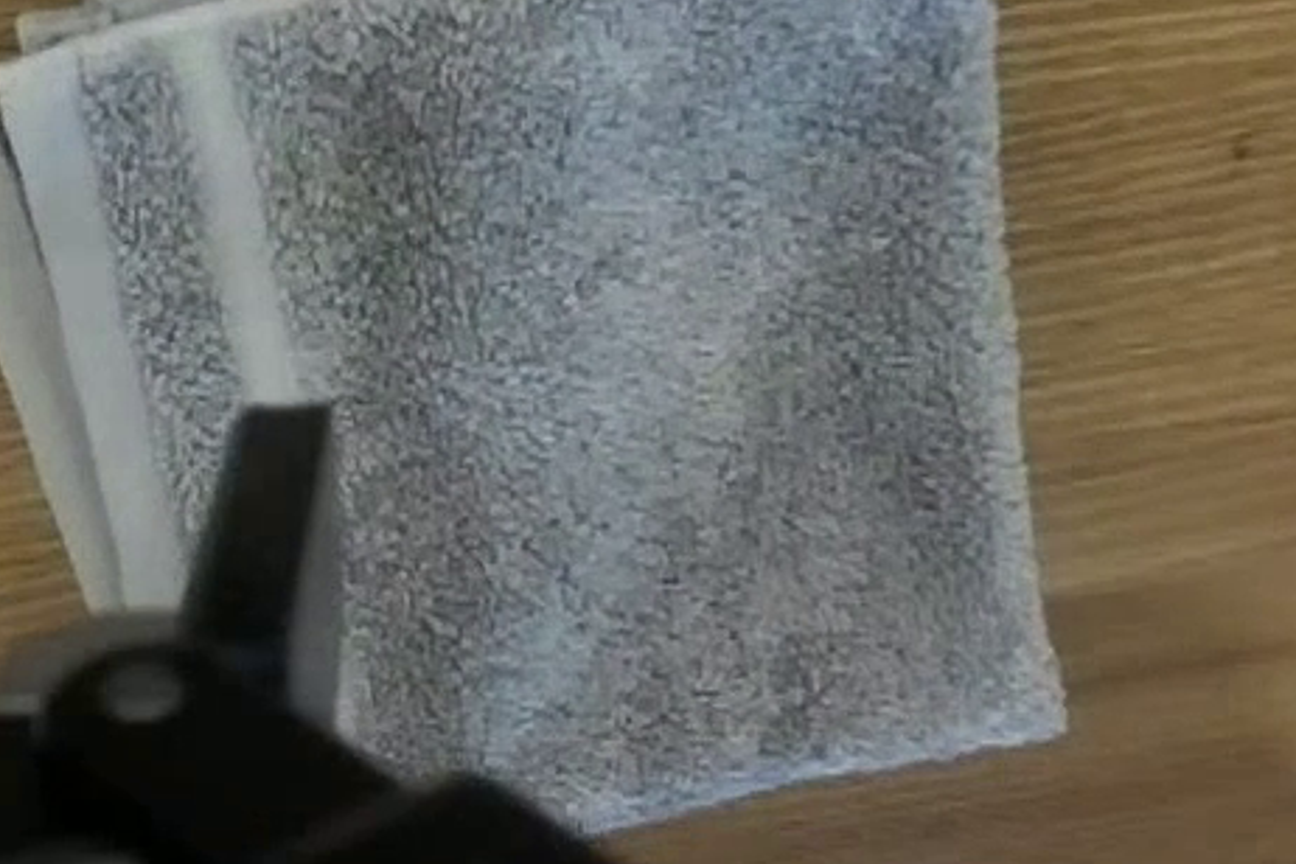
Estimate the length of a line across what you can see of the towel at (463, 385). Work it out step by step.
Real span ≈ 17.3 cm
Opposite edges: (38, 455), (1010, 296)
Span in pixels = sqrt((1010 - 38)^2 + (455 - 296)^2) = 985 px
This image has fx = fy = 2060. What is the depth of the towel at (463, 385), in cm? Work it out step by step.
Depth = focal length * real span / span in pixels = 2060 * 17.3 / 985 = 36.2 cm
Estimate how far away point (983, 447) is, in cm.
35.5
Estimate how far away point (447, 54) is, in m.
0.34
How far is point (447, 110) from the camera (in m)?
0.34
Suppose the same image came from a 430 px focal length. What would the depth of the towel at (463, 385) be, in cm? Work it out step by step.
Depth = focal length * real span / span in pixels = 430 * 17.3 / 985 = 7.6 cm
